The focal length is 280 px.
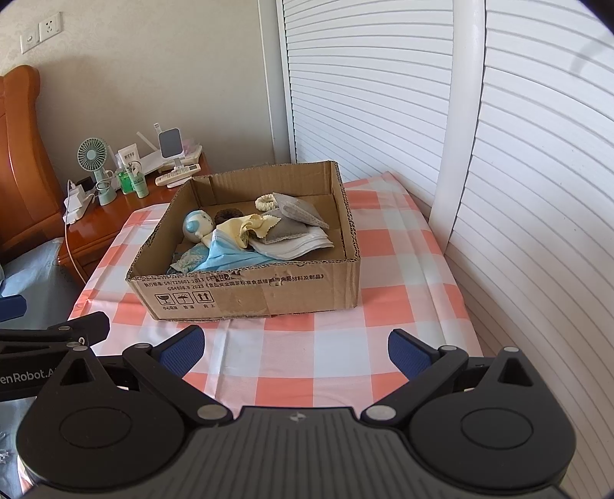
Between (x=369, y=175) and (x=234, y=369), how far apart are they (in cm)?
53.8

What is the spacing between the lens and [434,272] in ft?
1.141

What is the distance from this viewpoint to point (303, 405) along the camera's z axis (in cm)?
24.8

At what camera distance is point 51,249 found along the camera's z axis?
0.630 m

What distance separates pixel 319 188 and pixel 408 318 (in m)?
0.279

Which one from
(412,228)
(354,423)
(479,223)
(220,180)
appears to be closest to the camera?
(354,423)

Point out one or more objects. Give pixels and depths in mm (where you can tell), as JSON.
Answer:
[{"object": "blue face mask", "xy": [226, 259], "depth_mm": 301}, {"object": "wooden nightstand", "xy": [111, 223], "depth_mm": 638}, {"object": "checked tablecloth", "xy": [399, 276], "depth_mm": 349}, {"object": "shallow cardboard box", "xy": [245, 295], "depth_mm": 295}, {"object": "dark scrunchie", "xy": [226, 214]}, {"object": "grey pouch", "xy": [286, 230], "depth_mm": 377}]

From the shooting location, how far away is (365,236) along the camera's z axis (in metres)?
0.411

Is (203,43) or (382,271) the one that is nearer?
(382,271)

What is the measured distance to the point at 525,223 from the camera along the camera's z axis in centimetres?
26.2

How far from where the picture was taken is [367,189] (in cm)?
51.0

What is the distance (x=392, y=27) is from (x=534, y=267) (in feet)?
1.482

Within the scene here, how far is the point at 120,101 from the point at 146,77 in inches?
4.70

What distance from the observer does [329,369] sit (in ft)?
0.897

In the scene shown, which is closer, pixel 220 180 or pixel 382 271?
pixel 382 271

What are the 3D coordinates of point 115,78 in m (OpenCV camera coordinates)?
(-0.602, -0.616, 0.654)

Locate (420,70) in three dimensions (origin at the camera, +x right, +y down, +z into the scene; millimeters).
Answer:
(203, -318, 357)

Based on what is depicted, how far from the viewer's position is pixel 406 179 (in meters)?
0.518
